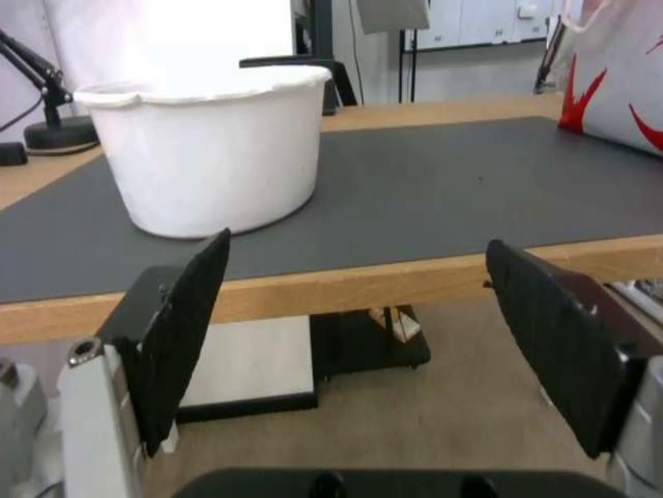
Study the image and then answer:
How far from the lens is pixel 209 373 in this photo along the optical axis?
112.3 centimetres

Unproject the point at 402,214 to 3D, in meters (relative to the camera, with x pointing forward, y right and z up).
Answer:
(0.328, 0.070, 0.026)

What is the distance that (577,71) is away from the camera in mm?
472

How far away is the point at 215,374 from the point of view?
1127 millimetres

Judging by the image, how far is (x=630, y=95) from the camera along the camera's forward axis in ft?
1.29

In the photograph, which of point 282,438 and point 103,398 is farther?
point 282,438

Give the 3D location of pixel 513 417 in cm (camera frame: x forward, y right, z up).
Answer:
(110.4, 60.7, -41.7)

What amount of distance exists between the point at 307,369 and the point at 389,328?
13.93 inches

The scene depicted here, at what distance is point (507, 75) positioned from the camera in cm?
306.0

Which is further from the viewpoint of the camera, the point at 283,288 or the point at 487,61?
the point at 487,61

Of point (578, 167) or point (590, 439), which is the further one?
point (578, 167)

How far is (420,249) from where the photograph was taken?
0.28 metres

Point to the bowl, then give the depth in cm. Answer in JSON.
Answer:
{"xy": [207, 152], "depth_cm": 26.4}

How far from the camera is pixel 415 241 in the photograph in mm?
288

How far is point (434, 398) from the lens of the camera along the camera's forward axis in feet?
3.85

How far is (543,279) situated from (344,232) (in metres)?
0.22

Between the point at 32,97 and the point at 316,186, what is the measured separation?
79.9cm

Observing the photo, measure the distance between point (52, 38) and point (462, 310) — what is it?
1.56 meters
